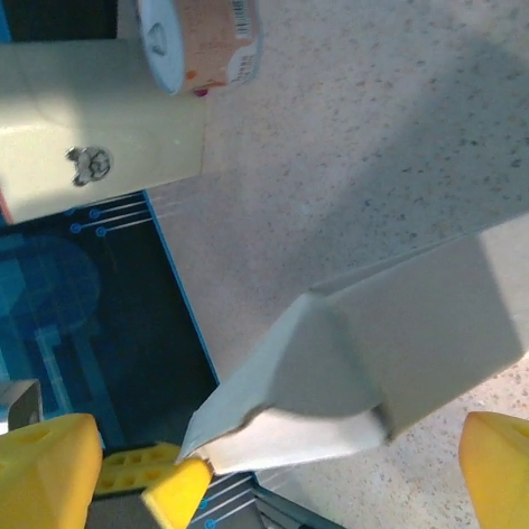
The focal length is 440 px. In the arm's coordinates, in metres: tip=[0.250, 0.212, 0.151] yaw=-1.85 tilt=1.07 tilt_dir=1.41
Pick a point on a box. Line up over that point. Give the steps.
Box: at (439, 325)
Where the gripper would land: (312, 420)
Offset right in the picture ≈ 0.009 m
Offset up in the picture ≈ 0.023 m
Picture right, in the arm's axes = (cos(yaw), sin(yaw)) = (cos(-1.85), sin(-1.85)) = (-0.276, -0.961)
Picture up, in the arm's axes = (-sin(yaw), cos(yaw)) = (0.961, -0.276)
Move = offset right × picture right + offset up × picture up = 0.009 × (-0.276, -0.961) + 0.023 × (0.961, -0.276) = (0.020, -0.015) m
Goal = tip + move = (0.250, 0.212) + (0.020, -0.015) = (0.270, 0.197) m
Length of the move = √(0.020² + (-0.015)²) = 0.025 m
Lined up to begin with (within 0.02 m)? 0.025 ≥ 0.02, so no
